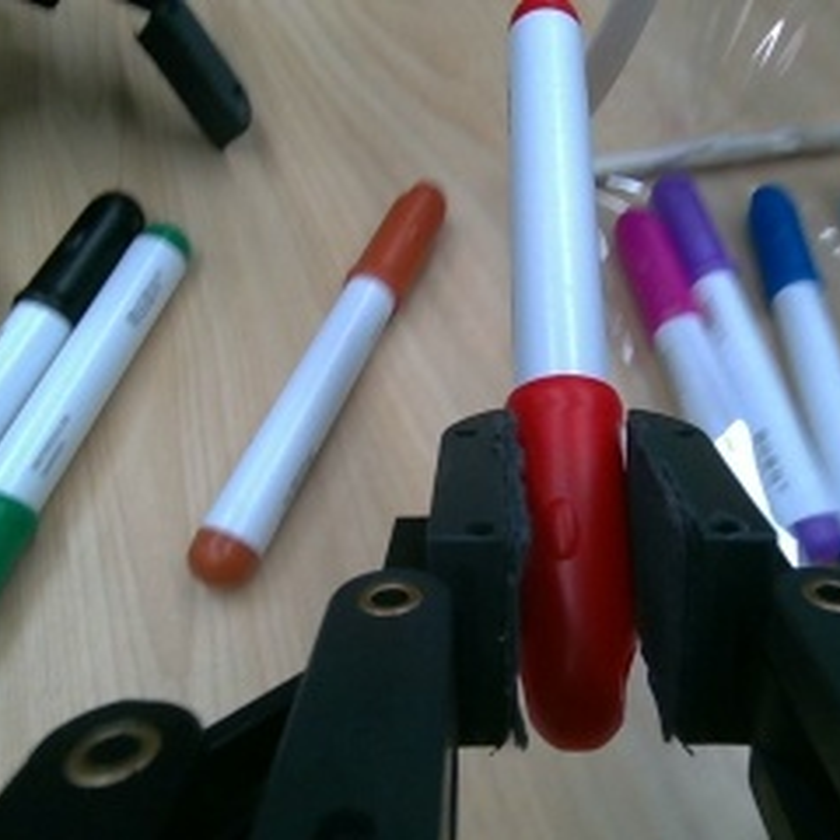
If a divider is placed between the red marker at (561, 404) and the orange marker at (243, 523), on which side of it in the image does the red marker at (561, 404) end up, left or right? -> right
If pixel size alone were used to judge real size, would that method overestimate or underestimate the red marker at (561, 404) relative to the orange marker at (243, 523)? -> overestimate
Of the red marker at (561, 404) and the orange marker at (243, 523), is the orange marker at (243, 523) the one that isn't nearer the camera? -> yes
